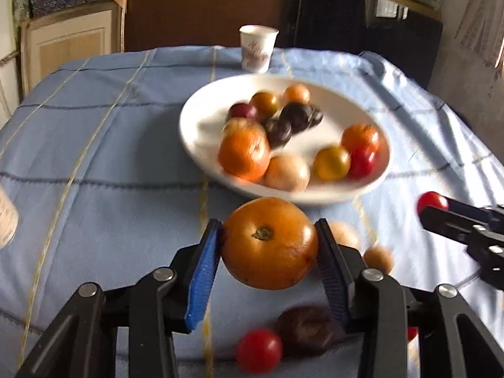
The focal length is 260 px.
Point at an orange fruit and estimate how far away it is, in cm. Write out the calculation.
Pixel: (244, 155)
Edge pixels: (222, 140), (269, 160)
Size in pixels = √((269 − 222)² + (160 − 140)²) = 51 px
True size ≈ 4.5 cm
Depth = focal length × true size / size in pixels = 260 × 4.5 / 51 = 22.9 cm
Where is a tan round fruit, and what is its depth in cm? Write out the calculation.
Pixel: (288, 172)
Edge pixels: (267, 169), (309, 176)
Size in pixels = √((309 − 267)² + (176 − 169)²) = 43 px
True size ≈ 4.1 cm
Depth = focal length × true size / size in pixels = 260 × 4.1 / 43 = 24.8 cm
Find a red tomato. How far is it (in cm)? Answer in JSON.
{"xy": [260, 347], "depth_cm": 12.8}
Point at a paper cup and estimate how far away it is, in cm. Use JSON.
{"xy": [258, 39], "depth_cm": 44.3}
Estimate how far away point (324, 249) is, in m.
0.099
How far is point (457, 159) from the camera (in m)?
0.354
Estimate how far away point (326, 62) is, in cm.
59.4
